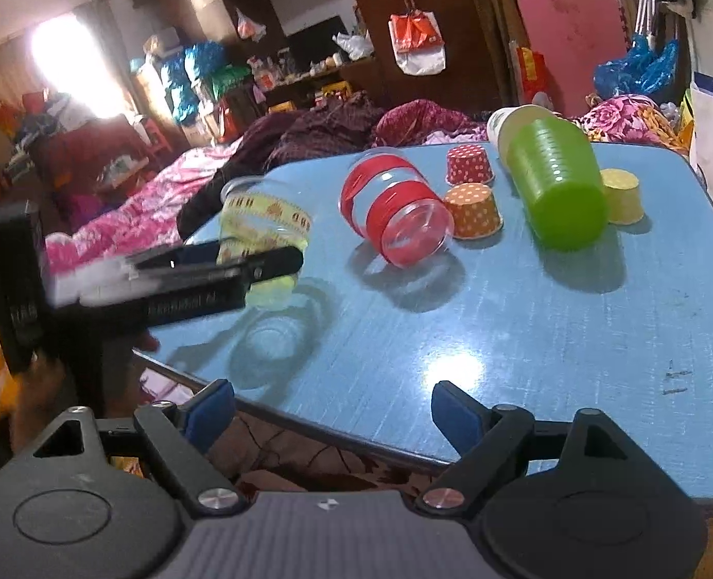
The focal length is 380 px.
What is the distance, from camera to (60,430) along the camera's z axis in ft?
0.215

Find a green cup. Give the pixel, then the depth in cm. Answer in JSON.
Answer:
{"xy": [557, 190], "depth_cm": 20.9}

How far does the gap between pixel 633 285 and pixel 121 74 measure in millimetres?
4025

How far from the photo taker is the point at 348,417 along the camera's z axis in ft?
0.636

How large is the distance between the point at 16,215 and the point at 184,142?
357.0cm

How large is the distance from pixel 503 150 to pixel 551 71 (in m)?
2.508

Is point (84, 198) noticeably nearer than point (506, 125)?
No

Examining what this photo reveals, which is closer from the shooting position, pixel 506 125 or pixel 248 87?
pixel 506 125

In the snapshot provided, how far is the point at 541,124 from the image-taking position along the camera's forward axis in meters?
0.242

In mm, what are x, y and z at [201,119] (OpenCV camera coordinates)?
(-1317, -1474, 2895)

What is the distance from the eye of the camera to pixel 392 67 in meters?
2.292

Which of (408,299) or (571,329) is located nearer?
(571,329)

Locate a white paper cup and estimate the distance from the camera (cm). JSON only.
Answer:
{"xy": [505, 123], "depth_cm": 29.6}

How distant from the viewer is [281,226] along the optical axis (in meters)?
0.238

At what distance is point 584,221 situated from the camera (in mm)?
215

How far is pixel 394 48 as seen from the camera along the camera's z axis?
2.144m

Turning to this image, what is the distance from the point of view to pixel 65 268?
107.5cm

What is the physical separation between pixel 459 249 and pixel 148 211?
163.3 cm

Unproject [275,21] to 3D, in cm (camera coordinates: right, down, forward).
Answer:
(-69.3, -244.5, 283.3)
